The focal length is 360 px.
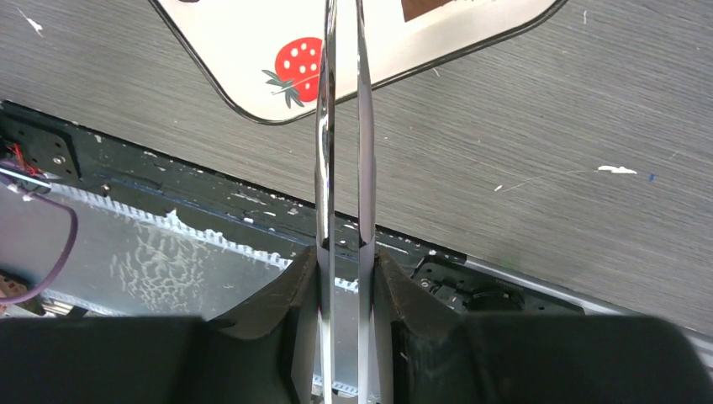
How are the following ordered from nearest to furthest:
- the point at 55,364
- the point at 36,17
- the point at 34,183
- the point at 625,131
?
the point at 55,364 < the point at 625,131 < the point at 36,17 < the point at 34,183

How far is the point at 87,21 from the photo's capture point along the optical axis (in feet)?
0.964

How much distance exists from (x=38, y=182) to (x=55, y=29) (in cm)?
25.0

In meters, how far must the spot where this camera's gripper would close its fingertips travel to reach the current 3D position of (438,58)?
0.160

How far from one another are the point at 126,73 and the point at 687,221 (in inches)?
20.04

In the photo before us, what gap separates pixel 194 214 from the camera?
43.8 cm

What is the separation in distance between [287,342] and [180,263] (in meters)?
0.520

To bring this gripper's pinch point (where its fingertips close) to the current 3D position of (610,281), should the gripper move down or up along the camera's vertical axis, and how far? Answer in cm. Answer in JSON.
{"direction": "down", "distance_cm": 6.2}

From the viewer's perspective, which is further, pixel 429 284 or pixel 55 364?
pixel 429 284

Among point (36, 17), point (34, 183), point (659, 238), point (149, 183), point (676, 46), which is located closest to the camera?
point (676, 46)

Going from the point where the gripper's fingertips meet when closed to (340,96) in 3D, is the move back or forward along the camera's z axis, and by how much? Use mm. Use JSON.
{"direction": "forward", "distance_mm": 128}

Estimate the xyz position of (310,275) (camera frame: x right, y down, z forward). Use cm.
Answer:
(-1.3, 2.1, 11.1)

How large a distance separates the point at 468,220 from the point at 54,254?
64.5 cm

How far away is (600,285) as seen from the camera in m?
0.390

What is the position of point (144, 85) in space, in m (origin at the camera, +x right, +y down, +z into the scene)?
(-0.189, -0.110, 0.327)

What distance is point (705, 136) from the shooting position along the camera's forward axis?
0.259 m

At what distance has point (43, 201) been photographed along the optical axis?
483 mm

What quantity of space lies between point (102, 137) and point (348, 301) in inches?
13.99

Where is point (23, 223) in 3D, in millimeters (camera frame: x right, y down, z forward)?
(-488, 25, 534)

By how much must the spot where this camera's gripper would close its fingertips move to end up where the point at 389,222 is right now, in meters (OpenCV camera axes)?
(0.043, -0.001, 0.238)

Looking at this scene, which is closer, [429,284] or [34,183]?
[429,284]

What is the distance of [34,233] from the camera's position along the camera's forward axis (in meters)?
0.547

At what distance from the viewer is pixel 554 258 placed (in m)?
0.376

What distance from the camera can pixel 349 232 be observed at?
0.410 metres

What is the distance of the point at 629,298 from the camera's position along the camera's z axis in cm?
39.5

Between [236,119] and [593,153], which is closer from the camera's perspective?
[593,153]

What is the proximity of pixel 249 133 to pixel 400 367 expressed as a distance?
1.018ft
